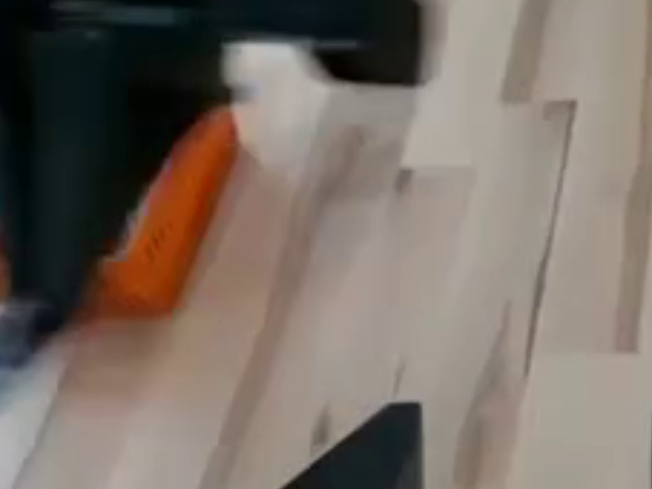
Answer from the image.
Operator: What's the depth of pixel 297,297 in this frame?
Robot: 45.1 centimetres
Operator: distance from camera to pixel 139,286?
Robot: 45.5 centimetres
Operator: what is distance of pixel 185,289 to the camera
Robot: 48.4 centimetres
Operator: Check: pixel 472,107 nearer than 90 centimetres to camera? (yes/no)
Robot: Yes
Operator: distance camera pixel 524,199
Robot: 44.0 centimetres
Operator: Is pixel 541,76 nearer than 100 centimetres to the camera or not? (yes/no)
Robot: Yes
